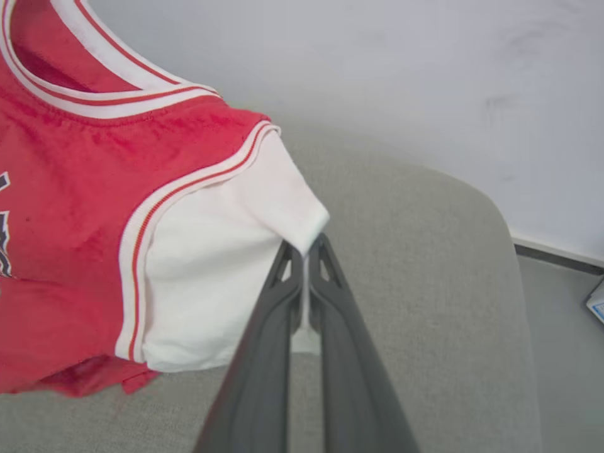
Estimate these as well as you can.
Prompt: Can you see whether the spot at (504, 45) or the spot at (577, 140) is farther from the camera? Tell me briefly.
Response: Farther: the spot at (577, 140)

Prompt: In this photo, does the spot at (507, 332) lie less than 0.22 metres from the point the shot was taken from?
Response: no

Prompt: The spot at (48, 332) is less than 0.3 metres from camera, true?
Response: yes

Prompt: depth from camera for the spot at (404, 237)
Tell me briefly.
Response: The depth is 0.332 metres.

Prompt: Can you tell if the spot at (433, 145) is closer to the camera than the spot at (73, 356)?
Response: no

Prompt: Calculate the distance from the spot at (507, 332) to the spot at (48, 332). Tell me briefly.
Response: I get 0.378 metres.

